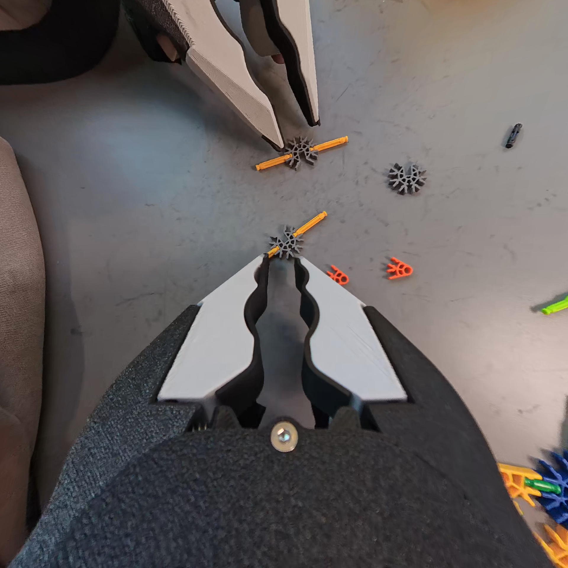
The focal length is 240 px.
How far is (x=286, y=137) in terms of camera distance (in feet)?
0.543

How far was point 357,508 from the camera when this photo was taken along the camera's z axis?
0.138ft

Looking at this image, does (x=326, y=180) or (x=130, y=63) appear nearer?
(x=326, y=180)

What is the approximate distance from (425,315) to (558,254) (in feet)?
0.274

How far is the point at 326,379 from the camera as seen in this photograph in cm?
6.8

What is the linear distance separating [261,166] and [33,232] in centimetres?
17.0

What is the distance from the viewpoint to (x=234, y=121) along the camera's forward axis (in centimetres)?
17.1

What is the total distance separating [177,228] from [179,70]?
122mm

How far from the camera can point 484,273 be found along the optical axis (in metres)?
0.144

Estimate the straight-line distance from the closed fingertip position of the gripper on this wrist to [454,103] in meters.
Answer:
0.151

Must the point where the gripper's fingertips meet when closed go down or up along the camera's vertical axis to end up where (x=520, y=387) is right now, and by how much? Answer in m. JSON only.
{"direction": "down", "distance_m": 0.073}

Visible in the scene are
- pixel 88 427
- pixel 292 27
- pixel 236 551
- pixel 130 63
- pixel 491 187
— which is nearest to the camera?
pixel 236 551

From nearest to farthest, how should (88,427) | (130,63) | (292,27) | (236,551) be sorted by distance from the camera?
1. (236,551)
2. (88,427)
3. (292,27)
4. (130,63)

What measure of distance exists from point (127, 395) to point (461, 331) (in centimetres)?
16.7

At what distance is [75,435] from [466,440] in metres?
0.225

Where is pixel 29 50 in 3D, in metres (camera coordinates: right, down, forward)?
(-0.192, -0.176, 0.180)

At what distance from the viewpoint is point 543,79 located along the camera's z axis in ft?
0.489

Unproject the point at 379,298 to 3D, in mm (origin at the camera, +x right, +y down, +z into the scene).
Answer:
(60, 9, 149)

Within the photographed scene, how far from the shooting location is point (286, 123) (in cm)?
16.6

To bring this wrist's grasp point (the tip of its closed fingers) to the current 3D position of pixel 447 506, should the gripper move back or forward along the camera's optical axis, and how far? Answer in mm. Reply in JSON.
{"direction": "back", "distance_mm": 110}

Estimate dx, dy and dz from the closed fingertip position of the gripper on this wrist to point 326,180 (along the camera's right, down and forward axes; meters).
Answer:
(0.028, -0.055, 0.007)

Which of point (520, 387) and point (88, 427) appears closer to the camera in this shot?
point (88, 427)

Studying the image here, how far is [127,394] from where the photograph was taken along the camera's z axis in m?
0.064

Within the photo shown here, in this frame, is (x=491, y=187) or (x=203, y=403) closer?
(x=203, y=403)

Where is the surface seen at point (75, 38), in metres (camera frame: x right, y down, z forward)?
(-0.157, -0.185, 0.179)

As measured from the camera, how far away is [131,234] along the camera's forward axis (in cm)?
17.2
